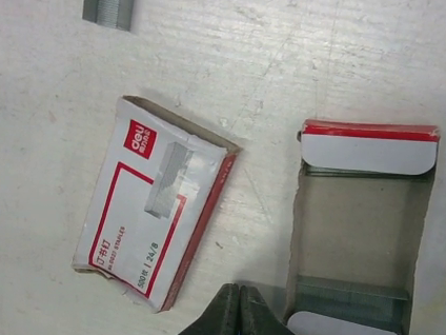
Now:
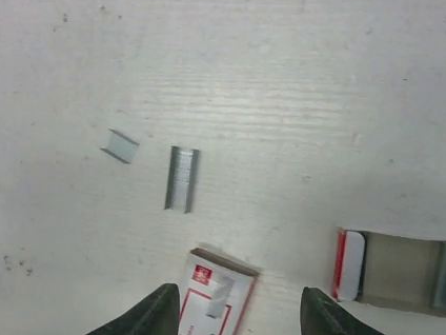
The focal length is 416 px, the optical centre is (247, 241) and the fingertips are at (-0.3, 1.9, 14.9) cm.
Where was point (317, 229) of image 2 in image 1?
[345, 78]
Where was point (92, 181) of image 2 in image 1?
out of view
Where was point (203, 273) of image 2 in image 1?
[142, 136]
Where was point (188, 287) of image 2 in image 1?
[118, 160]
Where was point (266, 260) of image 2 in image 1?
[254, 125]
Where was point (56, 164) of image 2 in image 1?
out of view
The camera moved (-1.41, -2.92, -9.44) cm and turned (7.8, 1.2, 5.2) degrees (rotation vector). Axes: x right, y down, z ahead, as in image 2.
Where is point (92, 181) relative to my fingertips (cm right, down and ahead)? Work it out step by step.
In image 1: out of view, so can't triangulate
Estimated depth ≈ 24.5 cm
Right of the camera = (x - centre x) × depth / focal length = (92 - 247) × 24.5 / 416 = -9.1 cm
Down from the camera = (y - centre y) × depth / focal length = (181 - 241) × 24.5 / 416 = -3.5 cm
Offset = (right, down, depth) - fingertips = (-9.1, -3.5, 24.5) - (-0.3, 1.9, 14.9) = (-8.8, -5.4, 9.6) cm
Would the fingertips close on that exact spot? no
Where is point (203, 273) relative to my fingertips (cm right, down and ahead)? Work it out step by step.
In image 1: (142, 136)
Lens distortion: small
With the camera's turn undone = (142, 136) rotated by (-7.8, -1.2, -5.2) degrees = (129, 204)
Shift in x = 129 - 203 = -74 px
Pixels from centre = 129 - 247 = -118 px
Depth = (focal length × move right - pixels from centre × move ahead) / shift = (416 × (-1.41) - (-118) × (-9.44)) / (-74) = (-586.56 - 1113.92) / (-74) = -1700.48 / (-74) = 23.0 cm
Right of the camera = (x - centre x) × depth / focal length = (203 - 247) × 23.0 / 416 = -2.4 cm
Down from the camera = (y - centre y) × depth / focal length = (273 - 241) × 23.0 / 416 = 1.8 cm
Offset = (right, down, depth) - fingertips = (-2.4, 1.8, 23.0) - (-0.3, 1.9, 14.9) = (-2.1, -0.1, 8.1) cm
Would the fingertips close on that exact spot? no
